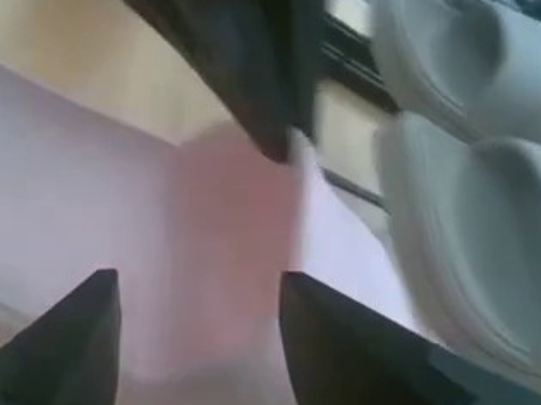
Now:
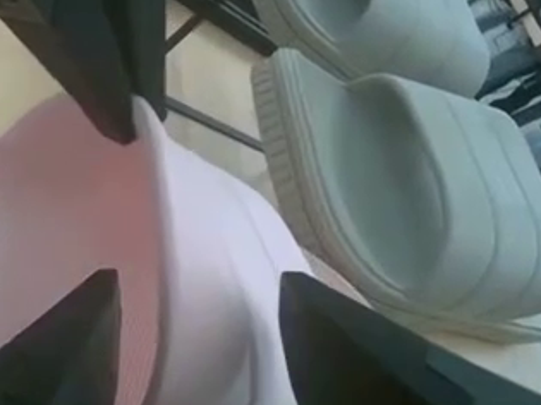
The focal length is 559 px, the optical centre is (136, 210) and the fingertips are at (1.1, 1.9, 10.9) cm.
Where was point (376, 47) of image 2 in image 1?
[506, 111]
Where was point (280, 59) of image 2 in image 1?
[403, 122]
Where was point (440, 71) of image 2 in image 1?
out of view
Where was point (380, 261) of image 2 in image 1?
[505, 322]
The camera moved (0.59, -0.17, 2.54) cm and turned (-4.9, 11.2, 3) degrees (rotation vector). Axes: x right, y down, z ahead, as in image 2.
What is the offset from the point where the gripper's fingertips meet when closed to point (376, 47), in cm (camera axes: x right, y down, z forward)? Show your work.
Match in image 1: (506, 111)
Lens distortion: small, but the point shifts too little to triangulate reliably
Depth by eye ≈ 26.1 cm
Right of the camera = (x - centre x) * depth / focal length = (376 - 136) * 26.1 / 559 = 11.2 cm
Down from the camera = (y - centre y) * depth / focal length = (47 - 210) * 26.1 / 559 = -7.6 cm
Offset = (right, down, depth) - fingertips = (11.2, -7.6, 26.1) - (1.1, 1.9, 10.9) = (10.1, -9.5, 15.2) cm
Would the fingertips close on that exact spot? no
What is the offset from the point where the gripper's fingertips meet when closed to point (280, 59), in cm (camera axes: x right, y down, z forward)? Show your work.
Match in image 1: (403, 122)
Lens distortion: small, but the point shifts too little to triangulate reliably
Depth by eye ≈ 20.7 cm
Right of the camera = (x - centre x) * depth / focal length = (280 - 136) * 20.7 / 559 = 5.3 cm
Down from the camera = (y - centre y) * depth / focal length = (59 - 210) * 20.7 / 559 = -5.6 cm
Offset = (right, down, depth) - fingertips = (5.3, -5.6, 20.7) - (1.1, 1.9, 10.9) = (4.2, -7.5, 9.8) cm
Would the fingertips close on that exact spot? no
